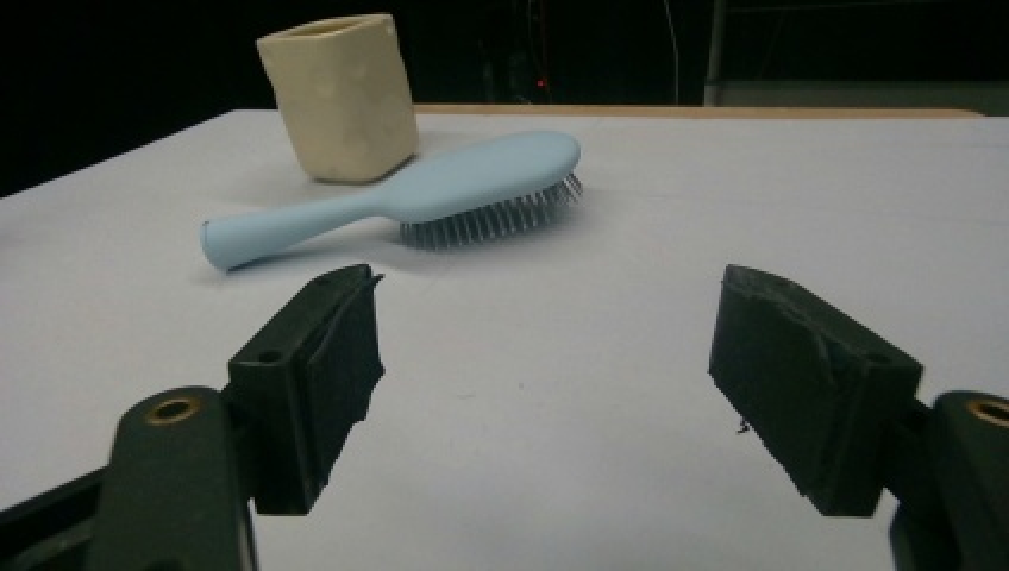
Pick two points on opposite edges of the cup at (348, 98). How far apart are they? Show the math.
Actual size ≈ 9.7 cm
Opposite edges: (281, 116), (408, 84)
Size in the image = √((408 − 281)² + (116 − 84)²) = 131 px
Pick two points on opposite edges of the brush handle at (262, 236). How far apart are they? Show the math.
Actual size ≈ 8.6 cm
Opposite edges: (202, 247), (354, 220)
Size in the image = √((354 − 202)² + (247 − 220)²) = 154 px
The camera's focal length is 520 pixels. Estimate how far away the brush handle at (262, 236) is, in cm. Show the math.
Depth = focal length × actual size ÷ size in the image = 520 × 8.6 ÷ 154 = 29.0 cm
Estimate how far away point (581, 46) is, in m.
1.735
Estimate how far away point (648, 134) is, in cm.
40.6
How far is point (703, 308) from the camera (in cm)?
22.3
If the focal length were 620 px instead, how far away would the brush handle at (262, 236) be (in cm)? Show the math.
Depth = focal length × actual size ÷ size in the image = 620 × 8.6 ÷ 154 = 34.6 cm
